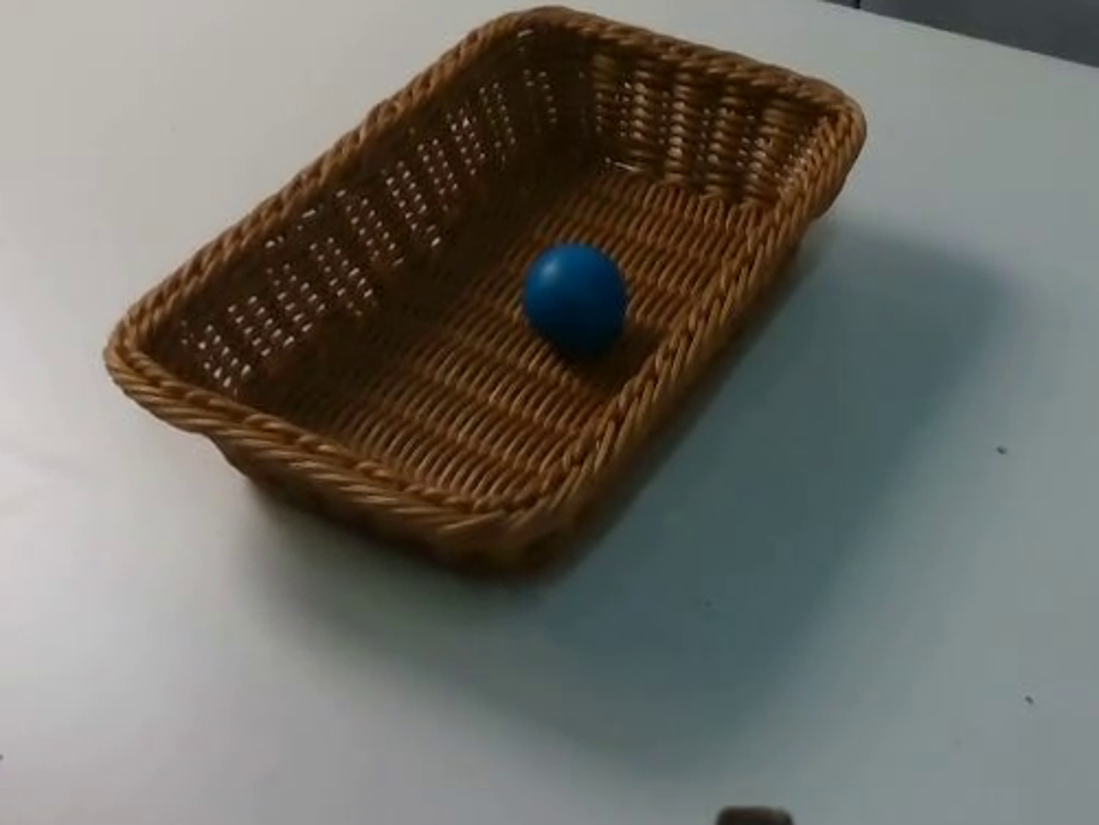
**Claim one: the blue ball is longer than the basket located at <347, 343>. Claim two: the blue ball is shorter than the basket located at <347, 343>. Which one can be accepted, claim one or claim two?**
claim two

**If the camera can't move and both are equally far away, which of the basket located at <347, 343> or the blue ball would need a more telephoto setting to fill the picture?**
the blue ball

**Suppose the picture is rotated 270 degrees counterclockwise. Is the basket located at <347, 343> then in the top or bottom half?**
top

